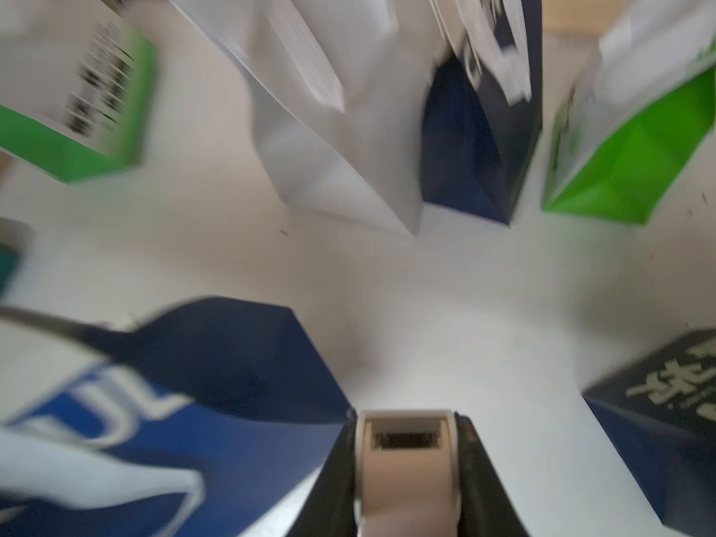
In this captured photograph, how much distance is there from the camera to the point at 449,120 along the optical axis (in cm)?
23.5

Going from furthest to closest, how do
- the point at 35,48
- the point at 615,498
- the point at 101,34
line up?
the point at 101,34
the point at 35,48
the point at 615,498

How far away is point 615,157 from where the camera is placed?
23.4 centimetres

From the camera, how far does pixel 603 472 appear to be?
246mm

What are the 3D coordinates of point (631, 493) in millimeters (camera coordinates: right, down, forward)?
(225, 173, 237)

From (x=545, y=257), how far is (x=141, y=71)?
1.955ft

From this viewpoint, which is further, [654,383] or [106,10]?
[106,10]

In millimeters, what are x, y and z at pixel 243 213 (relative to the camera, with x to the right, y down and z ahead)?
(-139, -65, 419)

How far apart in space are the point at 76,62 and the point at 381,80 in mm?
396

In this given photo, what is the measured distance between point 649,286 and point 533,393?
0.155 metres

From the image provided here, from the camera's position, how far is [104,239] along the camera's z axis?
0.458 metres

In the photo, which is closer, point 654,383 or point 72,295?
point 654,383

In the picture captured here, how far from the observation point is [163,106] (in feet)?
1.706

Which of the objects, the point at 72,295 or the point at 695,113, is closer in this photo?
the point at 695,113

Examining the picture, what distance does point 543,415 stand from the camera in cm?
27.0

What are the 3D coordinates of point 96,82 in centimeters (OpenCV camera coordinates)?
(-32.3, -21.8, 44.2)

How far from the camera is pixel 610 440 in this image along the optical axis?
9.87 inches

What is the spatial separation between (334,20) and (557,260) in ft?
0.945

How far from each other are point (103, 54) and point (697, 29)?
610 mm

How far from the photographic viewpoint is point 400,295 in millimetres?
337

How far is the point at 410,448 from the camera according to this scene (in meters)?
0.078

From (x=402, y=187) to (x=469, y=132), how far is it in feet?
0.306

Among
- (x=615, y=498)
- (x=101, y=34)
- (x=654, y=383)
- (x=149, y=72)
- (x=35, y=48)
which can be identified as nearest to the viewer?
(x=654, y=383)
